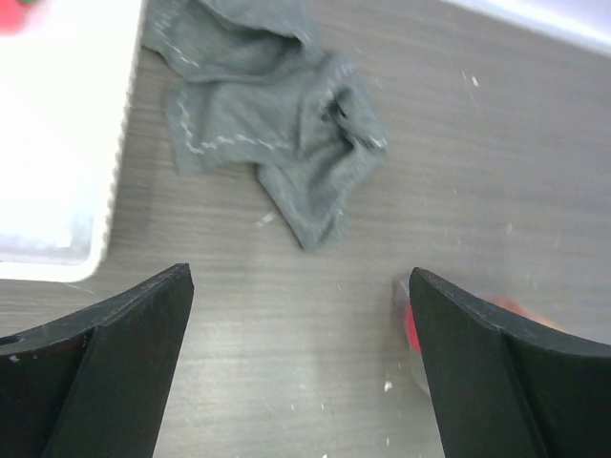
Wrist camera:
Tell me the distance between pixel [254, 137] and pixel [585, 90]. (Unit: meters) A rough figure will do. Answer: 0.55 m
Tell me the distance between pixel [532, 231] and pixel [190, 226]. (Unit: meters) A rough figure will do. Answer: 0.46 m
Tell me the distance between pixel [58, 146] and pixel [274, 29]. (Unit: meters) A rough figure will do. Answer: 0.23 m
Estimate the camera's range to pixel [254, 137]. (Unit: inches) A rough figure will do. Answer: 15 in
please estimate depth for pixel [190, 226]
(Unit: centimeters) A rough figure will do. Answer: 38 cm
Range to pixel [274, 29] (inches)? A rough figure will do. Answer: 13 in
